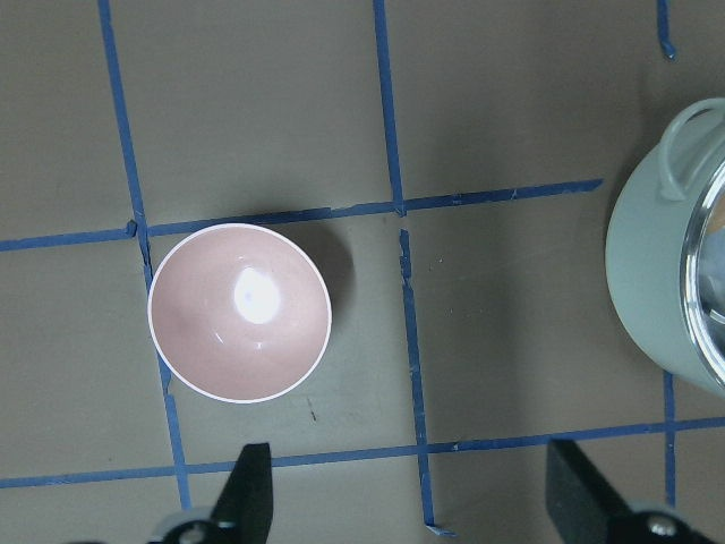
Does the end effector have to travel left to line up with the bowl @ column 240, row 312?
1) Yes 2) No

1) Yes

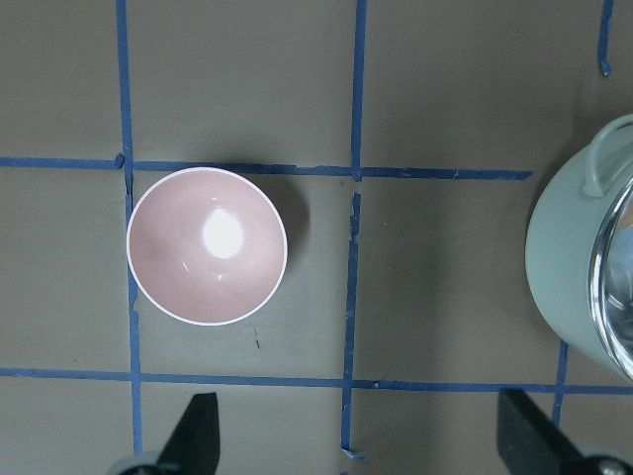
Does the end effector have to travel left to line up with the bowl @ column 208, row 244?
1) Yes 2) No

1) Yes

